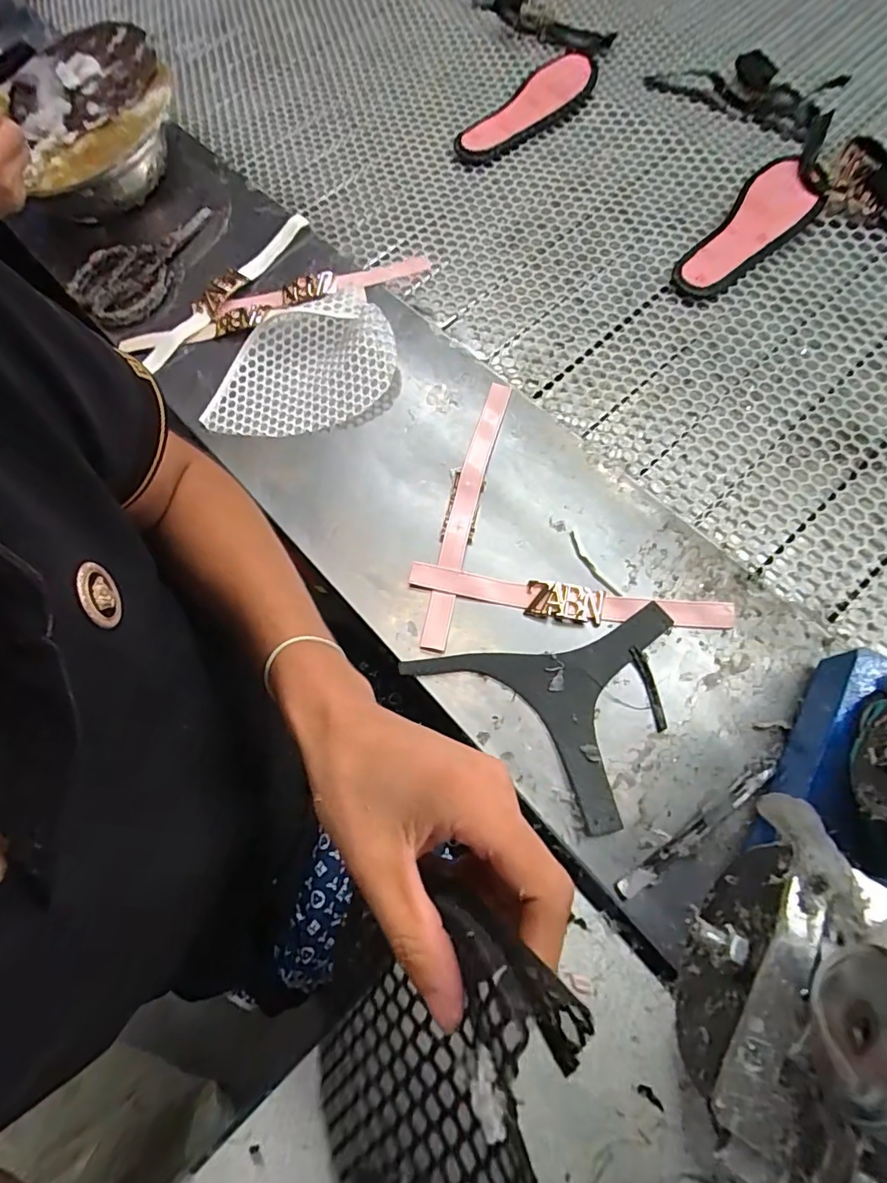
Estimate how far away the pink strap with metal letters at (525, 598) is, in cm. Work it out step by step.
Endpoints: (410, 579), (735, 622)
Physical size ~ 26.2 cm
Size in pixels = sqrt((735 - 410)**2 + (622 - 579)**2) = 328 px
Focal length ~ 520 px
Depth = focal length * physical size / size in pixels = 520 * 26.2 / 328 = 41.5 cm
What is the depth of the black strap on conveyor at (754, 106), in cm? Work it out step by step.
Endpoints: (643, 80), (820, 150)
Physical size ~ 22.4 cm
Size in pixels = sqrt((820 - 643)**2 + (150 - 80)**2) = 190 px
Depth = focal length * physical size / size in pixels = 520 * 22.4 / 190 = 61.3 cm
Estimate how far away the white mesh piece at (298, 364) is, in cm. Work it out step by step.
Endpoints: (198, 417), (397, 354)
Physical size ~ 20.1 cm
Size in pixels = sqrt((397 - 198)**2 + (417 - 354)**2) = 209 px
Depth = focal length * physical size / size in pixels = 520 * 20.1 / 209 = 50.0 cm
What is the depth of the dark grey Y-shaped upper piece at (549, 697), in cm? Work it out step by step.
Endpoints: (399, 667), (638, 667)
Physical size ~ 17.6 cm
Size in pixels = 638 - 399 = 239 px
Depth = focal length * physical size / size in pixels = 520 * 17.6 / 239 = 38.3 cm
